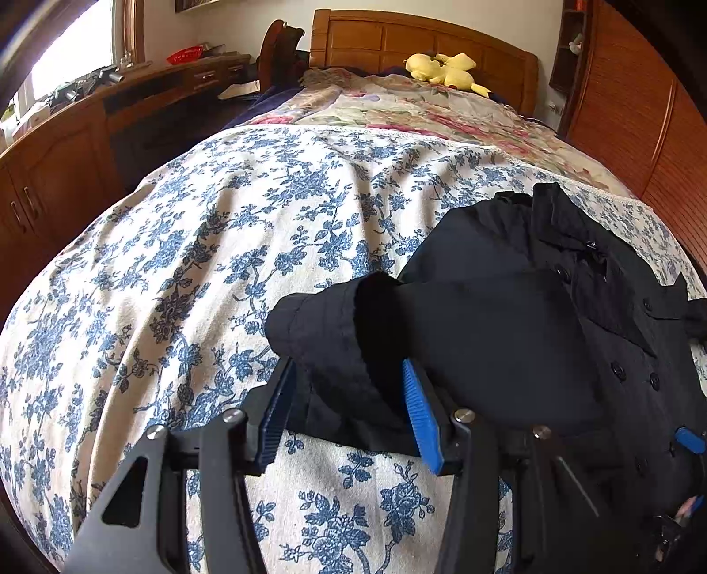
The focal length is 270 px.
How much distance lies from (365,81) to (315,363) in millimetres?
1356

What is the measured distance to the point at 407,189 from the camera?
1.050ft

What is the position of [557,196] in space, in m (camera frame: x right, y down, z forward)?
(0.365, -0.173, 0.356)

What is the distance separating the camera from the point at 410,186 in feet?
1.068

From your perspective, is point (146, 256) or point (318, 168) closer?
point (146, 256)

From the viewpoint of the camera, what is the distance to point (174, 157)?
2.577 feet

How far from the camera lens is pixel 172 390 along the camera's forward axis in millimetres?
138

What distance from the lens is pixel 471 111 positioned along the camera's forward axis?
940 mm

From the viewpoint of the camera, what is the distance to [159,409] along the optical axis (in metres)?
0.127

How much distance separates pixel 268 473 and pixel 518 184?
550 mm

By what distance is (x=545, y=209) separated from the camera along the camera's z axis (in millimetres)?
306

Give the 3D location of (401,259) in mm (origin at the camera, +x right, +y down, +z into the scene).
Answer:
(44, -30, 236)

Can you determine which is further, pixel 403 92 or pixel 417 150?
pixel 403 92

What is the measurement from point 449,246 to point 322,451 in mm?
175

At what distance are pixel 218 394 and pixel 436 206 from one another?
0.299m

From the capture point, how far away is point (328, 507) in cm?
10.6

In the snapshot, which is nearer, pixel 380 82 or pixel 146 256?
pixel 146 256
